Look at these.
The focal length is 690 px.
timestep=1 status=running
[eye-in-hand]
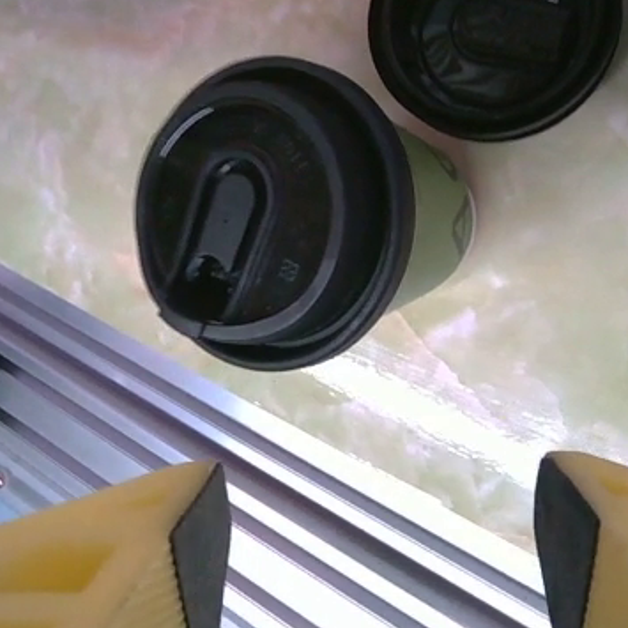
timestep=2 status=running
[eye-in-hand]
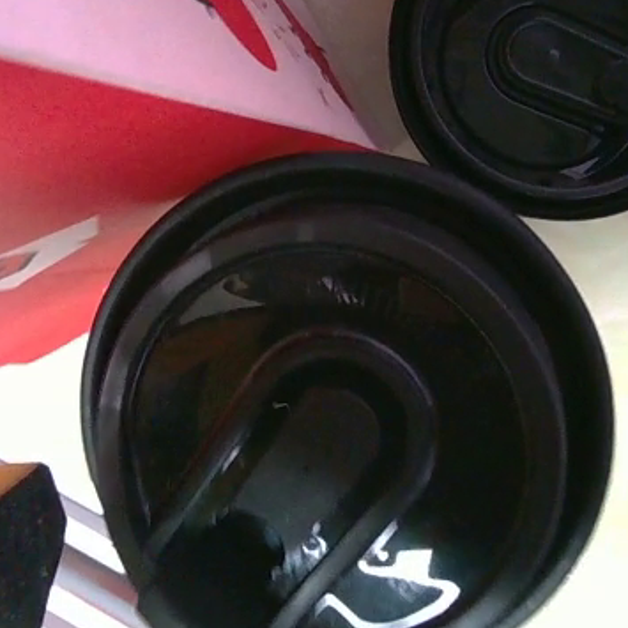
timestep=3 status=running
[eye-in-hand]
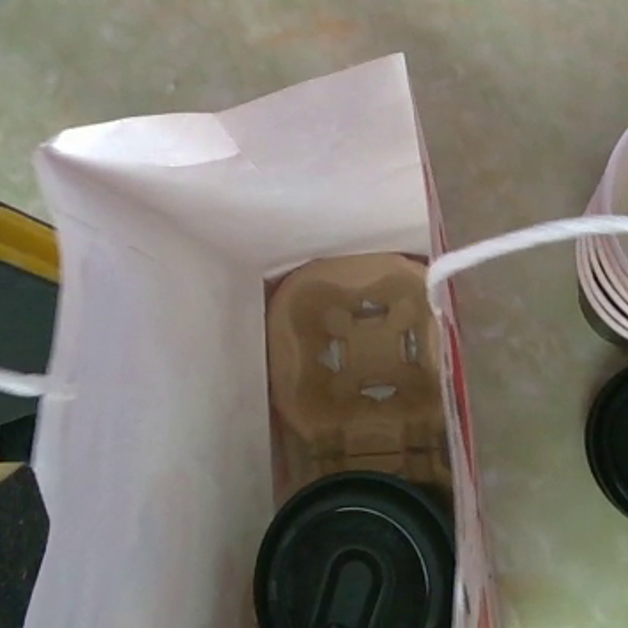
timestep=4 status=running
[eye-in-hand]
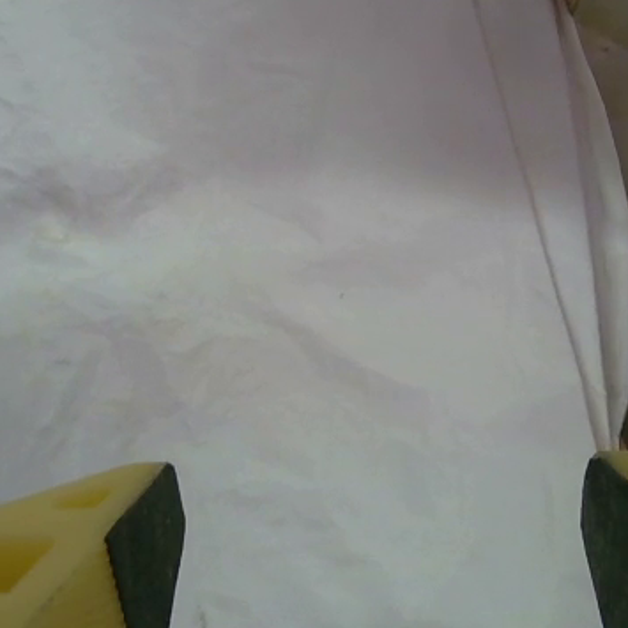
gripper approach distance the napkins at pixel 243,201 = 6.3 cm
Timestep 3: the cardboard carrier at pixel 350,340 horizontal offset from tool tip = 1.2 cm left
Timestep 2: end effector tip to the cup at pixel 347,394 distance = 1.3 cm
